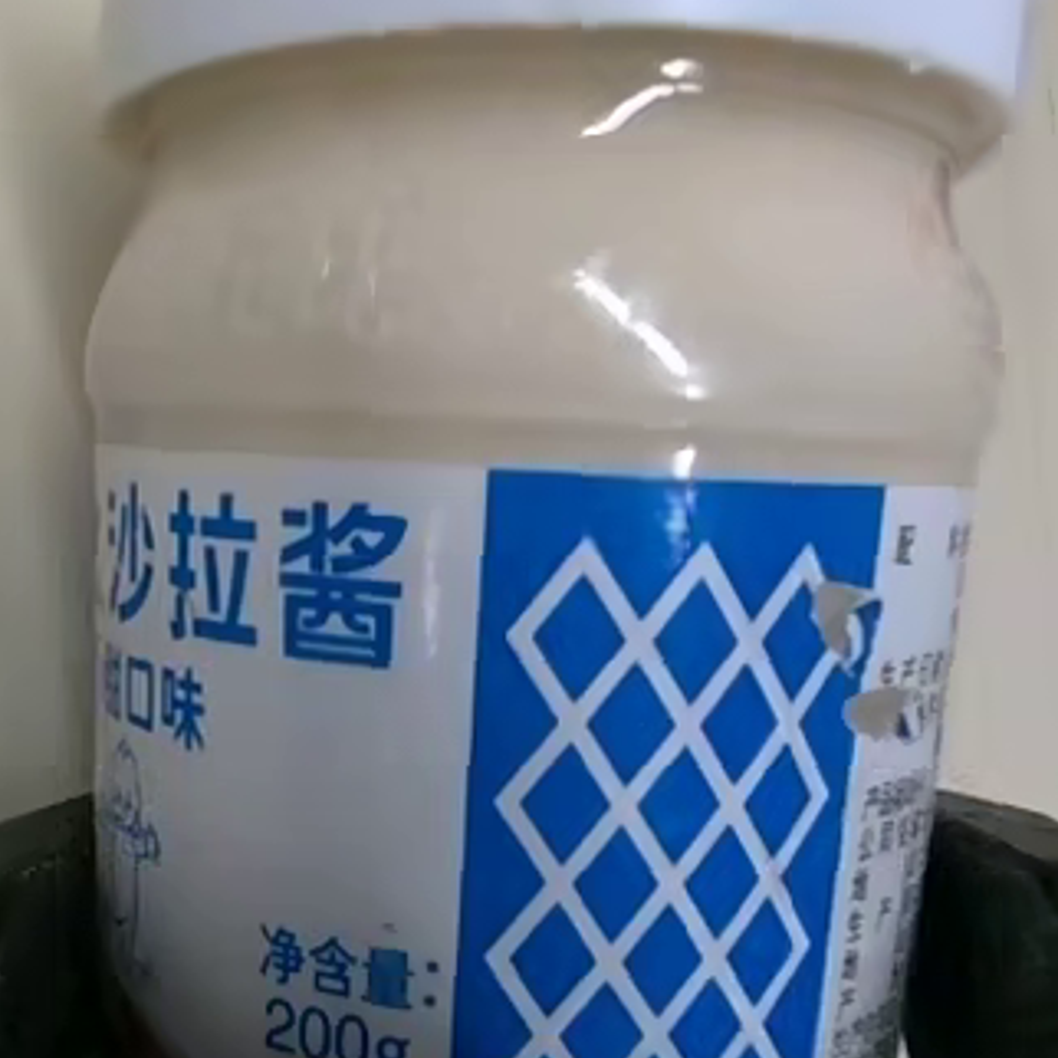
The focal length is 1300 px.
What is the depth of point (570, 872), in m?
0.065
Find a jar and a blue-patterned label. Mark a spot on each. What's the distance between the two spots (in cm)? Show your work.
Jar: at (543, 369), depth ≈ 6.0 cm
Blue-patterned label: at (514, 786), depth ≈ 6.4 cm
Gap across the image ≈ 2.0 cm
Depth gap = 6.4 - 6.0 = 0.4 cm
Straight-line distance = √(gap across the image² + depth gap²) = √(2.0² + 0.4²) = 2.0 cm
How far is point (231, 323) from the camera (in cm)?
6.5
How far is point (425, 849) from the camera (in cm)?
6.5
